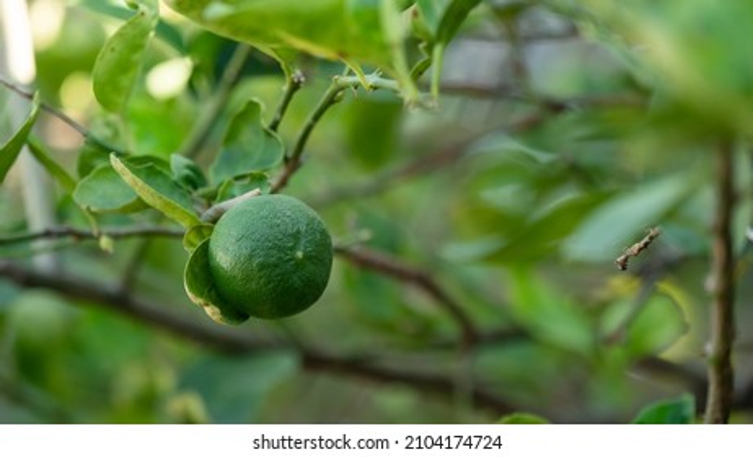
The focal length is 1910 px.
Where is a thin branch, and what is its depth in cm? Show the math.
Pixel: (722, 294)
Edges: (719, 421), (726, 144)
Size in the image = sqrt((726 - 719)^2 + (421 - 144)^2) = 277 px
Real size: about 10.8 cm
Distance from the camera = focal length * real size / size in the image = 1910 * 10.8 / 277 = 74.5 cm
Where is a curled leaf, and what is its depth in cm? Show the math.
Pixel: (157, 188)
Edges: (113, 154), (201, 222)
Size in the image = sqrt((201 - 113)^2 + (222 - 154)^2) = 111 px
Real size: about 4.0 cm
Distance from the camera = focal length * real size / size in the image = 1910 * 4.0 / 111 = 68.8 cm
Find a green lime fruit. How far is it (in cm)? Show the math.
Pixel: (271, 257)
Edges: (212, 276), (330, 237)
Size in the image = sqrt((330 - 212)^2 + (276 - 237)^2) = 124 px
Real size: about 4.2 cm
Distance from the camera = focal length * real size / size in the image = 1910 * 4.2 / 124 = 64.7 cm
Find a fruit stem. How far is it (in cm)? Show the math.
Pixel: (227, 206)
Edges: (202, 219), (259, 190)
Size in the image = sqrt((259 - 202)^2 + (219 - 190)^2) = 64 px
Real size: about 2.3 cm
Distance from the camera = focal length * real size / size in the image = 1910 * 2.3 / 64 = 68.6 cm
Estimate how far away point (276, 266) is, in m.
0.656
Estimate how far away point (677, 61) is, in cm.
55.8
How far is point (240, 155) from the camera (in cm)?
72.7
